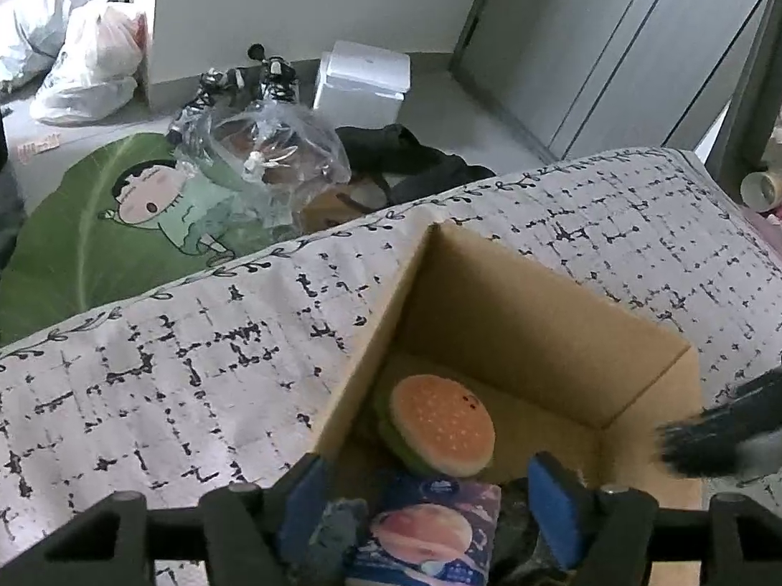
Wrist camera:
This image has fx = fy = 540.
Could you tell me the width of the plush hamburger?
5.4 centimetres
Which lies at the greater depth: the cardboard box at (x=572, y=377) or the plush hamburger?
The cardboard box
What's the distance from my viewpoint to the white box at (x=361, y=82)?
105.9 centimetres
